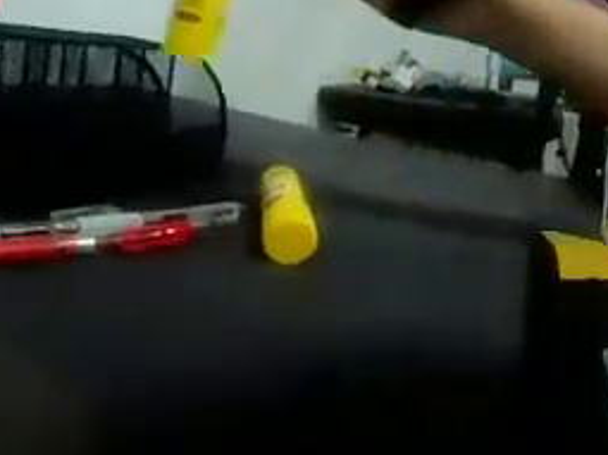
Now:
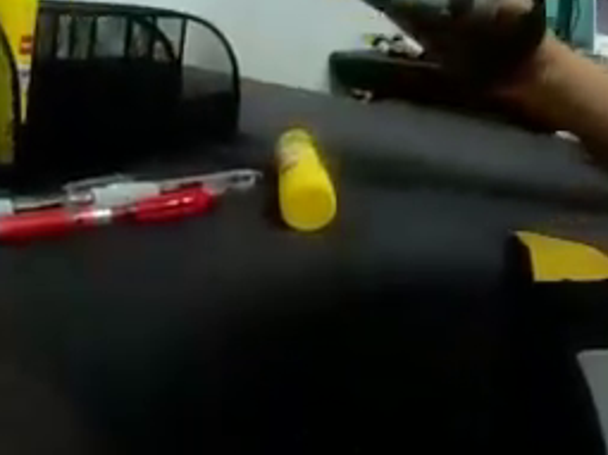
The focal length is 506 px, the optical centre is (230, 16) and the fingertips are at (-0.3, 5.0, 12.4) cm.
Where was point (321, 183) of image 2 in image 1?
[304, 218]
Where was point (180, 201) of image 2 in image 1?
[163, 232]
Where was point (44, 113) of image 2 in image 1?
[33, 139]
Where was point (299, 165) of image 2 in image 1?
[283, 200]
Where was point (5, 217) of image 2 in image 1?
out of view
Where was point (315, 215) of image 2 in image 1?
[297, 250]
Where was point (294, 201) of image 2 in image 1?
[277, 236]
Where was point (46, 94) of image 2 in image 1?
[36, 119]
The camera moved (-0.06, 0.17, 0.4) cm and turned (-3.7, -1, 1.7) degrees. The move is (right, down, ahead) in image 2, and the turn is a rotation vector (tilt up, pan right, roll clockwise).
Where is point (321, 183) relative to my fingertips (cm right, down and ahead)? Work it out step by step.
In image 1: (304, 218)
Lens distortion: too large to triangulate
Depth ≈ 25.0 cm
Right of the camera ≈ 4.8 cm
Down from the camera ≈ 8.7 cm
Offset = (right, down, depth) - fingertips = (4.8, 8.7, 25.0) - (-0.3, 5.0, 12.4) = (5.1, 3.7, 12.6) cm
Between the fingers? no
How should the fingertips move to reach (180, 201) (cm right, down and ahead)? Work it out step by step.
In image 1: (163, 232)
Lens distortion: too large to triangulate
Depth ≈ 25.1 cm
Right of the camera ≈ -2.6 cm
Down from the camera ≈ 9.7 cm
Offset = (right, down, depth) - fingertips = (-2.6, 9.7, 25.1) - (-0.3, 5.0, 12.4) = (-2.3, 4.7, 12.7) cm
Between the fingers? no
